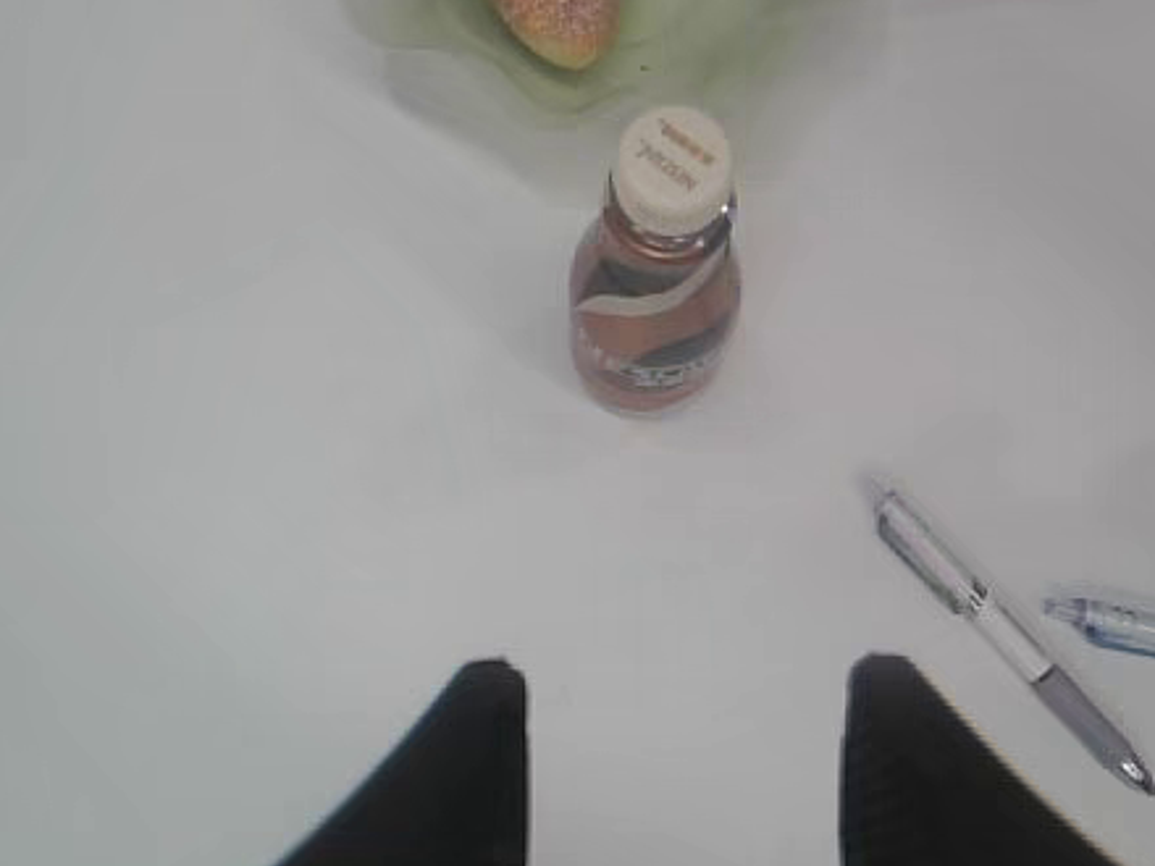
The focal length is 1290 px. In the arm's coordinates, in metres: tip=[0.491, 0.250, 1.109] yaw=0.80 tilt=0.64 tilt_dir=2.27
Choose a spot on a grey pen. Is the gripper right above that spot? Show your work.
Grey pen: pixel (909, 534)
Where the gripper would land: (601, 760)
Gap right in the image ≈ 0.111 m
Gap up in the image ≈ 0.081 m
Image right, in the arm's axes = (cos(yaw), sin(yaw)) = (cos(0.80), sin(0.80)) = (0.697, 0.717)
Image up, in the arm's axes = (-sin(yaw), cos(yaw)) = (-0.717, 0.697)
Move = gap right × image right + gap up × image up = 0.111 × (0.697, 0.717) + 0.081 × (-0.717, 0.697) = (0.019, 0.136) m
Goal = tip + move = (0.491, 0.250) + (0.019, 0.136) = (0.510, 0.386) m
Length of the move = √(0.019² + 0.136²) = 0.137 m
Lined up (within 0.02 m)? 0.137 ≥ 0.02, so no
